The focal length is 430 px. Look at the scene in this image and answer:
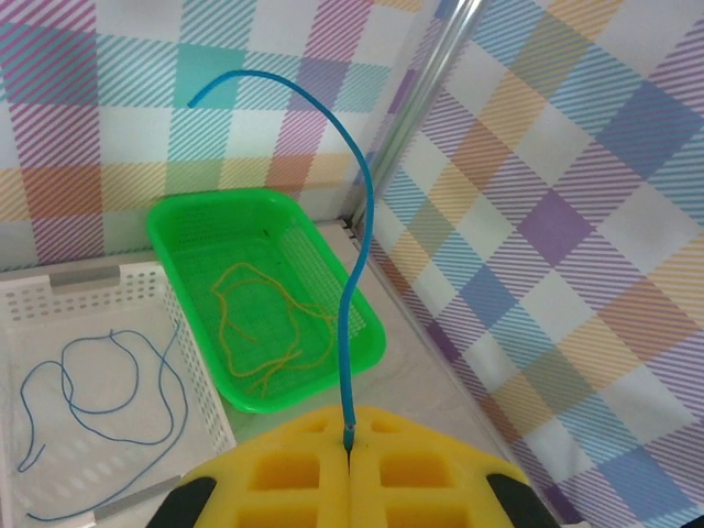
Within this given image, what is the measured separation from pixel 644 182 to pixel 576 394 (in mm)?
332

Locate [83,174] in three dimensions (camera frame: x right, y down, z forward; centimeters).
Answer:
(-35.1, -12.2, 57.3)

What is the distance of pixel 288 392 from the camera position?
1.784ft

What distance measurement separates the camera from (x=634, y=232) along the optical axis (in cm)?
57.0

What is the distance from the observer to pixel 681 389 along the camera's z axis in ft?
1.832

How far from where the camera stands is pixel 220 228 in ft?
2.447

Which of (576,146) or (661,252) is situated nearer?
(661,252)

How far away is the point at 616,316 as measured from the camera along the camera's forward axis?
1.988 feet

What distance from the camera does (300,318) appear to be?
0.731m

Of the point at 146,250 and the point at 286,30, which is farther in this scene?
the point at 146,250

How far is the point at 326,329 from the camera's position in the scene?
728 millimetres

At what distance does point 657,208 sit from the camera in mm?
545

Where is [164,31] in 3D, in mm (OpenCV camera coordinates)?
(-209, -269, 492)

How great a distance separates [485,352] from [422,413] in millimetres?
178

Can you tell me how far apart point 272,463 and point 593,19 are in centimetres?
69.3

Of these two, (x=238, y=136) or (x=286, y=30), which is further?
(x=238, y=136)

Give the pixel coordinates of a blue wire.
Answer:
[354, 275]
